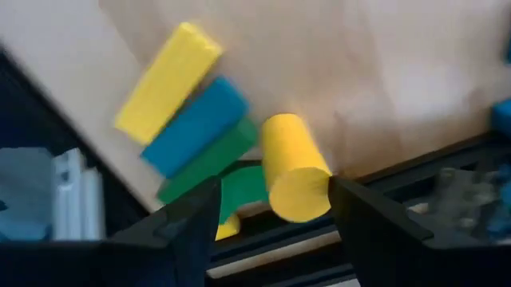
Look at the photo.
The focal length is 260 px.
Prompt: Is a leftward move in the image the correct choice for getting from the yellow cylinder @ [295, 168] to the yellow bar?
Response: Yes.

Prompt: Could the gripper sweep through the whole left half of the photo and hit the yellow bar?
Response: Yes.

